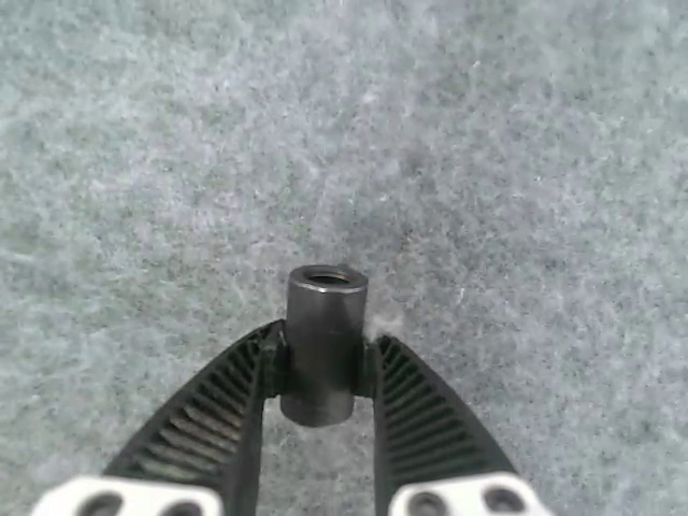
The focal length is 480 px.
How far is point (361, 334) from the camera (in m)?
0.124
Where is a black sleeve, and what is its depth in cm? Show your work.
Position in the image: (325, 312)
Edge pixels: (319, 426), (328, 264)
Apparent span = sqrt((328 - 319)^2 + (426 - 264)^2) = 162 px
Physical span: about 4.1 cm
Distance = focal length * physical span / apparent span = 480 * 4.1 / 162 = 12.1 cm
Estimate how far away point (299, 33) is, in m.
0.144
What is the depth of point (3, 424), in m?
0.133
